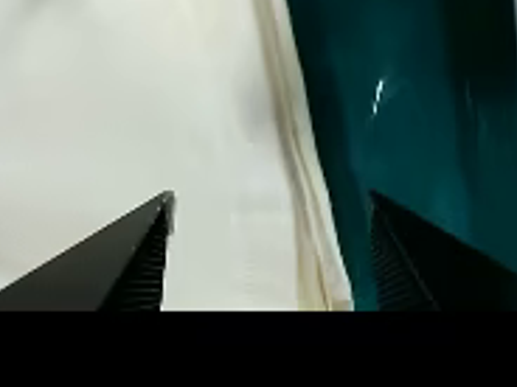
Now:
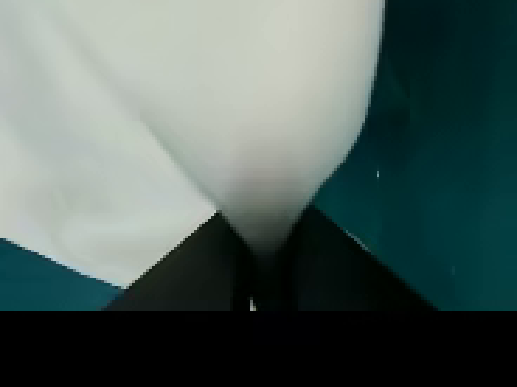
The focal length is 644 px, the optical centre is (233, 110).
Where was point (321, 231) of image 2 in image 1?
on the gripper
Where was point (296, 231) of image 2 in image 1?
on the gripper
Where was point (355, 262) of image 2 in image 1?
on the gripper
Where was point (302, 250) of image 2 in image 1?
on the gripper
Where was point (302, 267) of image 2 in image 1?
on the gripper
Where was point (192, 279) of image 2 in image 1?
on the gripper
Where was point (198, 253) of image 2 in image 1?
on the gripper
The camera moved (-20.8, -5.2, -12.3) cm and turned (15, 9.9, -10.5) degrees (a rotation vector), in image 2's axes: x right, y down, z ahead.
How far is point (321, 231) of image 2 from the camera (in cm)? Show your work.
Same point in image 1: it moves with the camera, so can't triangulate
Estimated depth ~ 13.6 cm
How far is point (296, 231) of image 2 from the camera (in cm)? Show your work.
Same point in image 1: it moves with the camera, so can't triangulate
Estimated depth ~ 14.0 cm
